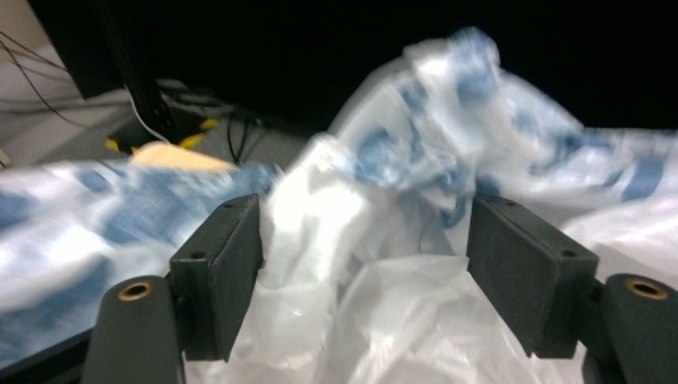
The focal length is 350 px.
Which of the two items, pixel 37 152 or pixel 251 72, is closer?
pixel 251 72

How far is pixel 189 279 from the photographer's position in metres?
0.067

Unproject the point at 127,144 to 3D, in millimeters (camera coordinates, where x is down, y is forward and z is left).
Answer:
(-198, 1439, 885)

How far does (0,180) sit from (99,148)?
1607mm

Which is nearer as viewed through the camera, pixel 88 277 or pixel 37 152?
pixel 88 277

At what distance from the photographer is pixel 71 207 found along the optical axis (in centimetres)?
10.2

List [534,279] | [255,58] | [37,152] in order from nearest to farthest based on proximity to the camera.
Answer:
[534,279] → [255,58] → [37,152]

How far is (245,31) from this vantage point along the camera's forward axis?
1.102 meters

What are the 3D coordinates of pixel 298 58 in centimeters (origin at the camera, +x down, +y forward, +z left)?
(-42.1, 109.1, 12.9)

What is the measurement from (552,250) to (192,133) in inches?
63.96

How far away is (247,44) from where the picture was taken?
113.6cm

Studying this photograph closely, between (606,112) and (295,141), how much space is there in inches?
38.76

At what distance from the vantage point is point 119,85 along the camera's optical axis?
142.9 centimetres

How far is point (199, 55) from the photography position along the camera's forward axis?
49.88 inches

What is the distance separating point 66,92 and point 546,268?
1874 mm

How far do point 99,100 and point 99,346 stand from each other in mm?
1739

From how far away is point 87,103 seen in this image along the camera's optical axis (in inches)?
58.68

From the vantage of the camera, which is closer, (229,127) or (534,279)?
(534,279)

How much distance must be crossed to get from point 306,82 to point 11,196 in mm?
1106

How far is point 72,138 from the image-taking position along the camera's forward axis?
145.1cm

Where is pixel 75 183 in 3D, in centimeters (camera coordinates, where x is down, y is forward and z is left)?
(-0.3, 10.7, 8.2)

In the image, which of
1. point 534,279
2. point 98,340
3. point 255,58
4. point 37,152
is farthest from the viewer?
point 37,152

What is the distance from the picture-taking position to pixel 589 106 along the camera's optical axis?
844 mm
